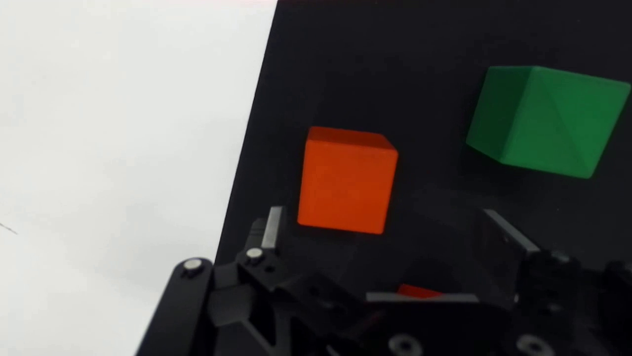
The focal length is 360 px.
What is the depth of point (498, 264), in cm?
14.1
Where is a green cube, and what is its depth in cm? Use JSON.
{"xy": [553, 123], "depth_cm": 18.1}
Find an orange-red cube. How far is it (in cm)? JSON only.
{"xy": [348, 181], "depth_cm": 19.5}
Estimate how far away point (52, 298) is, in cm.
30.7
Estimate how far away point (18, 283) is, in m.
0.30
